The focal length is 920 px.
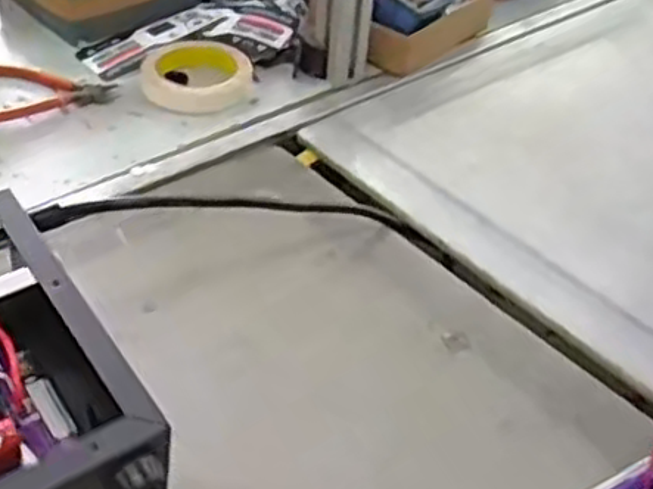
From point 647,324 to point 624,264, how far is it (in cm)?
6.9

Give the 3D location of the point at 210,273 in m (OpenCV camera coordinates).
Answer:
(-0.090, 0.022, 0.708)

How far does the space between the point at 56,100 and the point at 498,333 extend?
0.46 m

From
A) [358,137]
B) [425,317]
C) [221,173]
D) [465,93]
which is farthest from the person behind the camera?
[465,93]

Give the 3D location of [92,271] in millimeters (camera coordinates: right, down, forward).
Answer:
(-179, 21, 692)

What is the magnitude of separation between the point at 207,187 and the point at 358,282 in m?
0.15

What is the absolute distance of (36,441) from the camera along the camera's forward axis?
0.42 metres

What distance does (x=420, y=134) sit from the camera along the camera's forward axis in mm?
936

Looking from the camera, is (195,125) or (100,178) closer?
(100,178)

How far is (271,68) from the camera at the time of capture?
3.019 ft

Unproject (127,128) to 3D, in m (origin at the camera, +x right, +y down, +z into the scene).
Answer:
(-0.178, -0.103, 0.807)

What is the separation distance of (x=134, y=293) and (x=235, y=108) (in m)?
0.25

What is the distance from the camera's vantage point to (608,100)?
39.08 inches

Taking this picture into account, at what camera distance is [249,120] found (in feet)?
2.82

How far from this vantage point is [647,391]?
0.66 m

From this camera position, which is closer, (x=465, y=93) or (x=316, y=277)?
(x=316, y=277)

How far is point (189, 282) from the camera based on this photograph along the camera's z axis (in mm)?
701

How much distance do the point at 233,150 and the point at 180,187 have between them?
0.244 feet

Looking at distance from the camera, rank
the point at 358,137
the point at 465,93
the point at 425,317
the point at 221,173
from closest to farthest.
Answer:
the point at 425,317 → the point at 221,173 → the point at 358,137 → the point at 465,93

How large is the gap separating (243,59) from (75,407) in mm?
527

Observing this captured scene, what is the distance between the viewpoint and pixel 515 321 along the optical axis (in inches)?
27.42

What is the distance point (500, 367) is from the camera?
66.0 centimetres

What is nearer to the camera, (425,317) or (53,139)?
(425,317)
